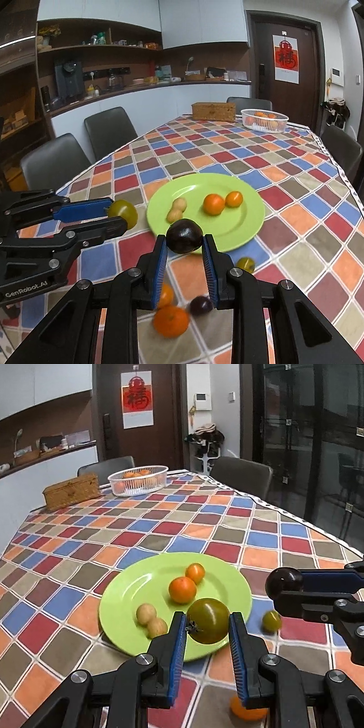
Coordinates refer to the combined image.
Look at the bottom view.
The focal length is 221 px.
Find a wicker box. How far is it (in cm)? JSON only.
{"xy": [72, 495], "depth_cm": 76.3}
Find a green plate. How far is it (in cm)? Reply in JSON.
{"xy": [131, 590], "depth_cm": 32.8}
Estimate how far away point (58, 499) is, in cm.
73.7
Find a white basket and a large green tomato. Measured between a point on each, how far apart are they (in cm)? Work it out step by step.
White basket: pixel (138, 481), depth: about 79.5 cm
Large green tomato: pixel (208, 621), depth: about 11.9 cm
Difference across the image: about 44.5 cm
Depth difference = 79.5 - 11.9 = 67.6 cm
Total distance = sqrt(difference across the image^2 + depth difference^2) = sqrt(44.5^2 + 67.6^2) = 80.9 cm
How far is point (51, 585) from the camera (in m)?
0.352
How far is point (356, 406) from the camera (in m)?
0.822
